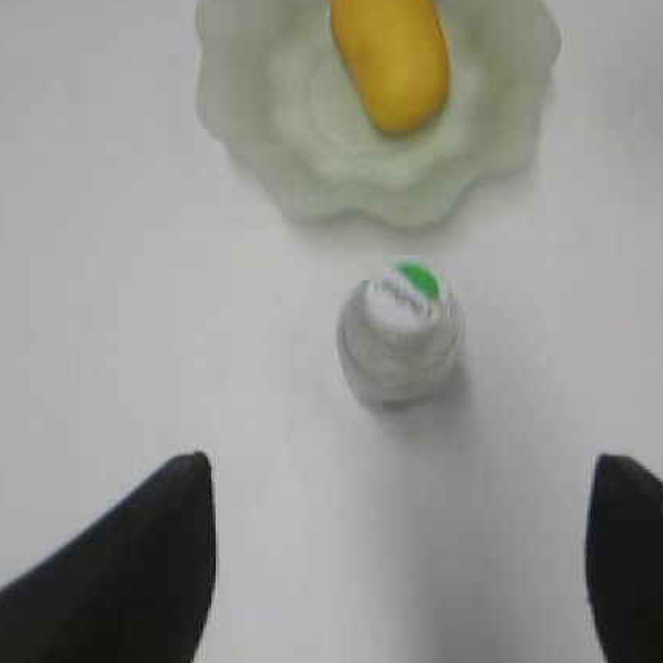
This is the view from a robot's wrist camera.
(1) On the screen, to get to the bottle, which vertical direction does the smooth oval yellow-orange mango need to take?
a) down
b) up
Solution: a
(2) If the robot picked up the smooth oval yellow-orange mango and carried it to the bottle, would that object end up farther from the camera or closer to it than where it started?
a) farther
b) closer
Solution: b
